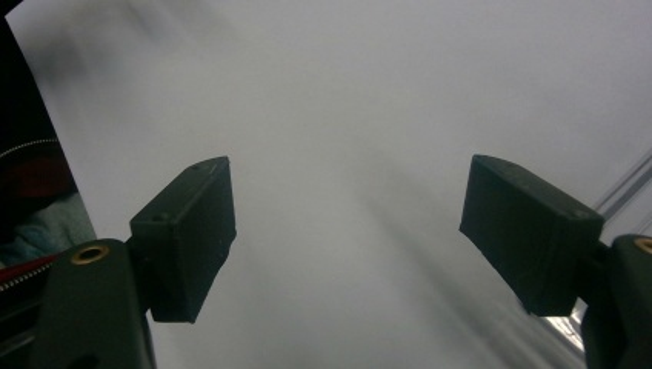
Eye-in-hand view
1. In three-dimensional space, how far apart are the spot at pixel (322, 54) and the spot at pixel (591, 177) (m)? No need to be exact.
about 0.17m
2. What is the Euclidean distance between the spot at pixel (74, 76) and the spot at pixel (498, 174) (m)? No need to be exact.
about 0.37m
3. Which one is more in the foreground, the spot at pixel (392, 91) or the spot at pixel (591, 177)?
the spot at pixel (591, 177)
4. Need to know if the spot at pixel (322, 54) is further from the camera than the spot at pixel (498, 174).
yes
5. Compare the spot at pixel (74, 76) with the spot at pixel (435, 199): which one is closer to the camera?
the spot at pixel (435, 199)
